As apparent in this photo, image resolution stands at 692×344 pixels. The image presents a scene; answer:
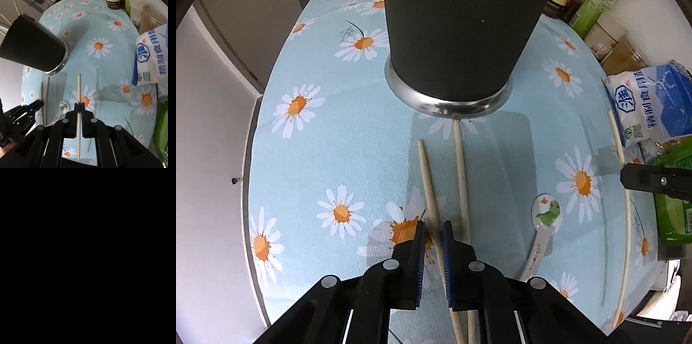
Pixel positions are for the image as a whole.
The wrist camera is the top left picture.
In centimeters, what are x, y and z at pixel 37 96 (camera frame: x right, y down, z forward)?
(-15.2, 4.1, 22.8)

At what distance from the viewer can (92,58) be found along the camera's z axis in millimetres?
174

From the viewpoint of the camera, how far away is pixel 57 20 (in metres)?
0.26

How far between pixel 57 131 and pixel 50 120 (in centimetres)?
16.8

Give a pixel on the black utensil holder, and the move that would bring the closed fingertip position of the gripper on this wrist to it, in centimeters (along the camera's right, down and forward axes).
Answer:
[34,47], offset (-8.4, -10.9, -1.2)

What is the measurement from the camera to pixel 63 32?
0.23 m

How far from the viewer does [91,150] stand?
0.468 ft

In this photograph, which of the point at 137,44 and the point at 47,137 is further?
the point at 137,44

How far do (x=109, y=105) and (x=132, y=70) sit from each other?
86mm

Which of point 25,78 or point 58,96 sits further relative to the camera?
point 25,78

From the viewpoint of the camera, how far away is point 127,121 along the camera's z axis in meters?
0.13

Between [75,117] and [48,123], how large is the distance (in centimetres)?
17.1

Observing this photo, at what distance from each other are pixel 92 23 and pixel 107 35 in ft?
0.22

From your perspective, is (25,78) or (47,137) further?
(25,78)

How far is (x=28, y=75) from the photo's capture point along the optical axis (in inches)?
10.57

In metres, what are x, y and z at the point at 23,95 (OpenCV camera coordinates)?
(-0.263, 0.049, 0.270)

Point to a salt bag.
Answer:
(157,51)

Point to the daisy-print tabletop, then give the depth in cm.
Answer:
(105, 64), 16.2 cm

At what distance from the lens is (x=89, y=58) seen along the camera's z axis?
0.18 meters

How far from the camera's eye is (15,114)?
145 mm
